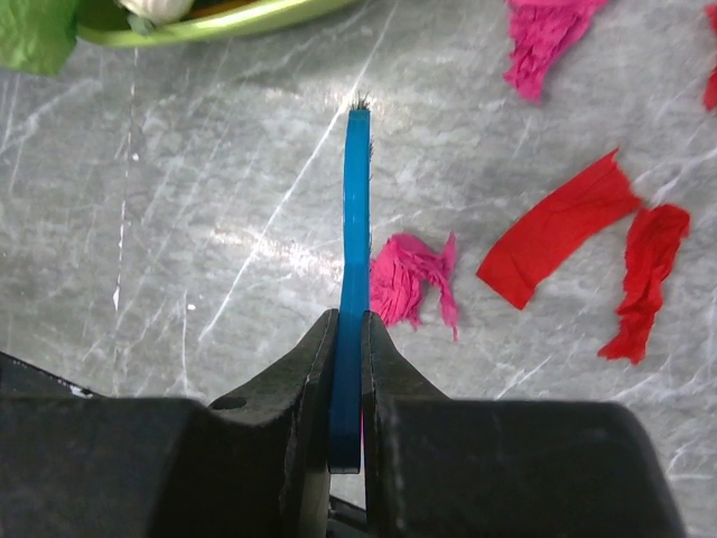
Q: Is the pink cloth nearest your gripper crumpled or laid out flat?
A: The pink cloth nearest my gripper is crumpled.
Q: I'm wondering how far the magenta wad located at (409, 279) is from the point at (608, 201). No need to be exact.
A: around 14 cm
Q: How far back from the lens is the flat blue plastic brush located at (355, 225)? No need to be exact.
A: around 16 cm
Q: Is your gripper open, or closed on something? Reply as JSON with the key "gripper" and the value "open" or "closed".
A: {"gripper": "closed"}
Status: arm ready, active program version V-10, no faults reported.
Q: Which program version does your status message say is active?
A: The active program version is V-10.
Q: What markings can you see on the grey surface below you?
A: The grey surface has pale, streaky lines like marble veins.
